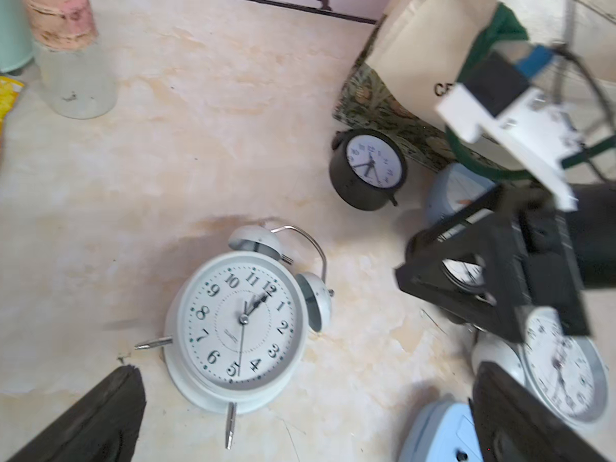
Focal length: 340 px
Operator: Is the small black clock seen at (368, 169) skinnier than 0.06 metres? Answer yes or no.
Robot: No.
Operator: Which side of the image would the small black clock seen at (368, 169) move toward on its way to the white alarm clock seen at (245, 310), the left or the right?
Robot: Left.
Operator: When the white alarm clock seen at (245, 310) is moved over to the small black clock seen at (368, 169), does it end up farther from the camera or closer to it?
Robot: Farther.
